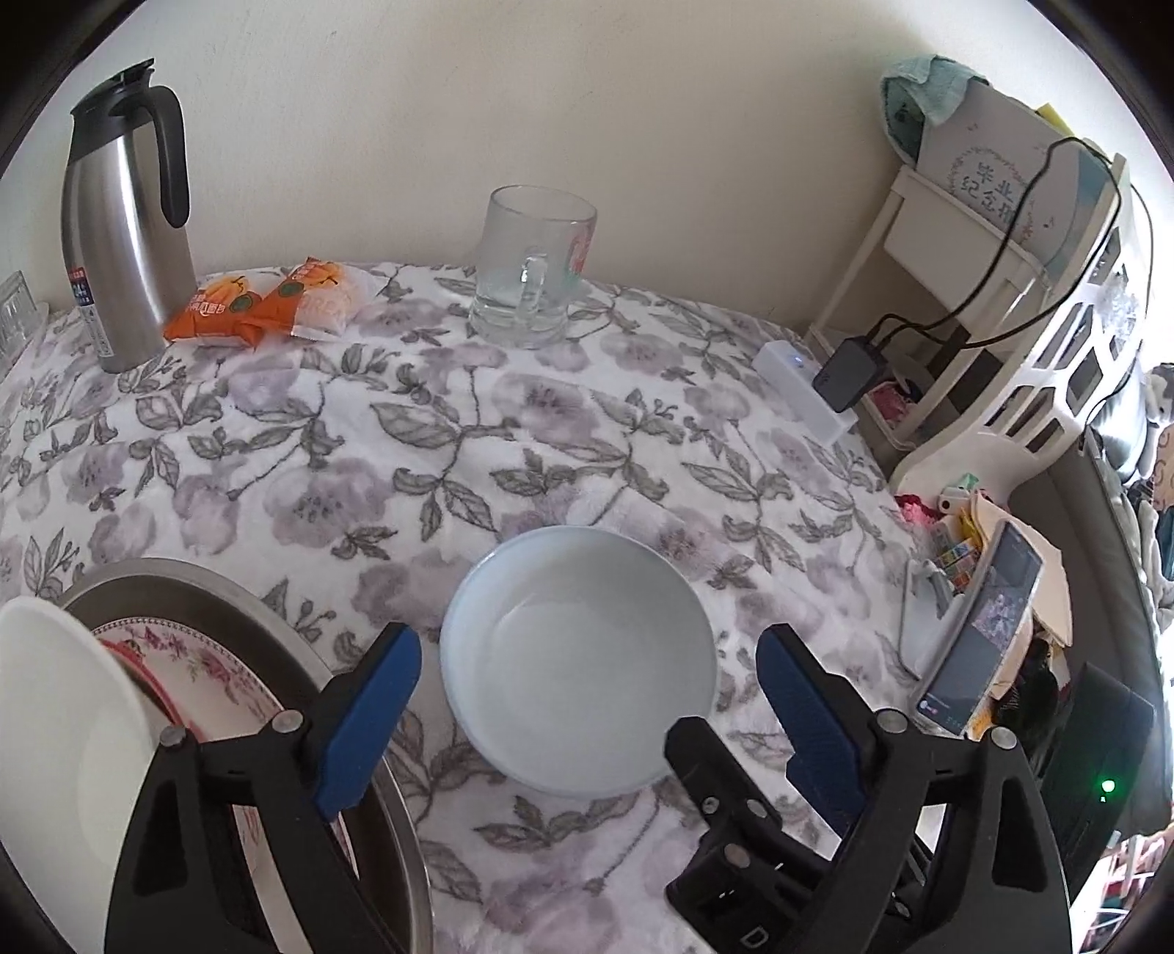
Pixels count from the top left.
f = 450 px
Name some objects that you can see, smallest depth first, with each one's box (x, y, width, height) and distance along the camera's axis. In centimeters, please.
1. white bowl: [440, 526, 278, 272]; 19.5 cm
2. orange snack packet: [242, 258, 143, 82]; 26.5 cm
3. clear glass mug: [470, 185, 127, 164]; 26.6 cm
4. black power adapter: [812, 335, 77, 78]; 32.9 cm

